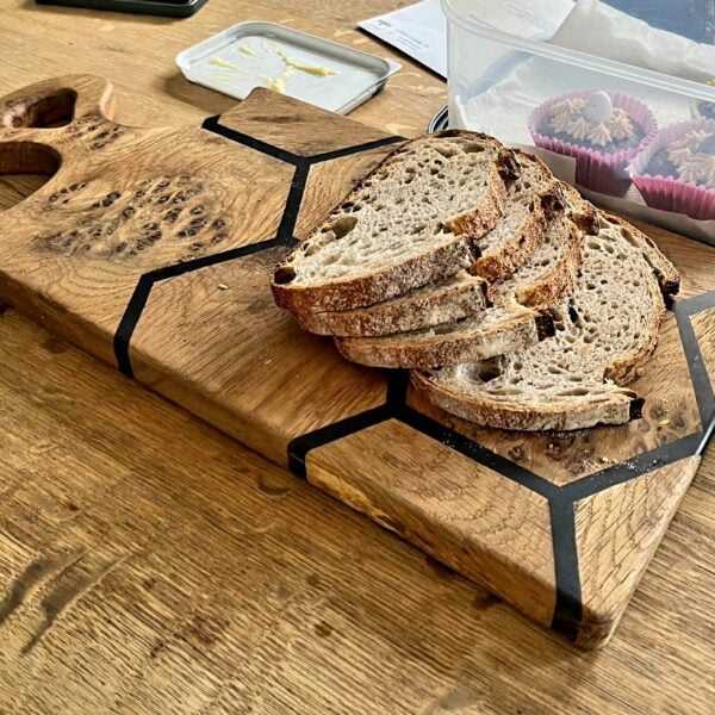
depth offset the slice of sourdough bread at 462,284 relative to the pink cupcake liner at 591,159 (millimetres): -137
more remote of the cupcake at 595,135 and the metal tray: metal tray
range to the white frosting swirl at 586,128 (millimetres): 866
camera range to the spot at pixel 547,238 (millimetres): 782
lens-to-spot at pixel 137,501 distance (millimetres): 723
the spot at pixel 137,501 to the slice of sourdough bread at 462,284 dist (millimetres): 202
